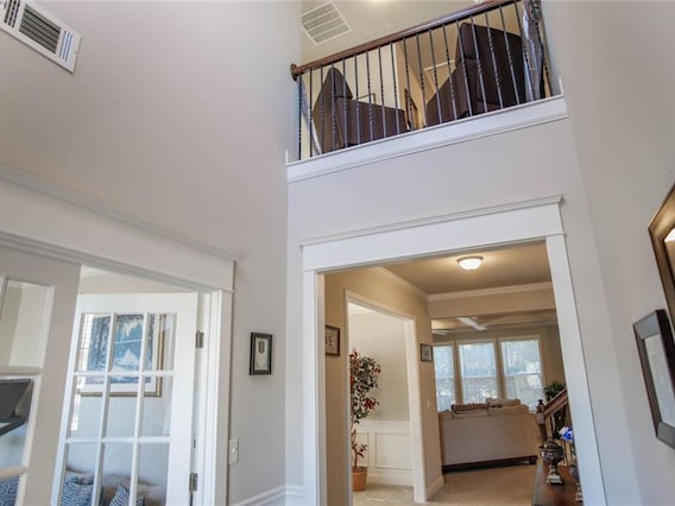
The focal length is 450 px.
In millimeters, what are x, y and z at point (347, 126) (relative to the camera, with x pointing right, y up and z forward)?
(87, 1077, 3794)

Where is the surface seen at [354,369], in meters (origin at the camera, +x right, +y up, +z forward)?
(0.24, -1.60, 6.08)

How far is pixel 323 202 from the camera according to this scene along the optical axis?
10.8 ft

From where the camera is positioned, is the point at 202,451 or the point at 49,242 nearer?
the point at 49,242

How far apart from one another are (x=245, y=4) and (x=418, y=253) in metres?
2.33

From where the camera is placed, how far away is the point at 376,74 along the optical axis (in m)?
5.44

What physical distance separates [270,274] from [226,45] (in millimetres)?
1631

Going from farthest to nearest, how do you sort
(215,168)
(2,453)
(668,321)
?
(215,168) → (2,453) → (668,321)

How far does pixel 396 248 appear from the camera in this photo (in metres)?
2.92

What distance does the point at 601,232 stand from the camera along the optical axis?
2.16 m

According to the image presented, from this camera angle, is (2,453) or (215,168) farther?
(215,168)

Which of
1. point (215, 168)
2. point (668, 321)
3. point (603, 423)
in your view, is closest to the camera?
point (668, 321)

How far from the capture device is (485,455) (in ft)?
25.3

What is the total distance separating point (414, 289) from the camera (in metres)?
6.23

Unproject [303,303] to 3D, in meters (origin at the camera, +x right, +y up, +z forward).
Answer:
(-0.24, -0.36, 3.17)

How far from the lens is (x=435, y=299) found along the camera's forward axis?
22.6 feet

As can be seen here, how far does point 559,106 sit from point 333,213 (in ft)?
5.22

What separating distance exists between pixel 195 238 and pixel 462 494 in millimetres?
5336

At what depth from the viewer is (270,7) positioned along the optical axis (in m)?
3.73

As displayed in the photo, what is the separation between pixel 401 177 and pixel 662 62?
76.5 inches

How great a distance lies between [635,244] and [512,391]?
35.4ft

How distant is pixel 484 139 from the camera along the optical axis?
2835mm

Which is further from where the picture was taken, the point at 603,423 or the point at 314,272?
the point at 314,272
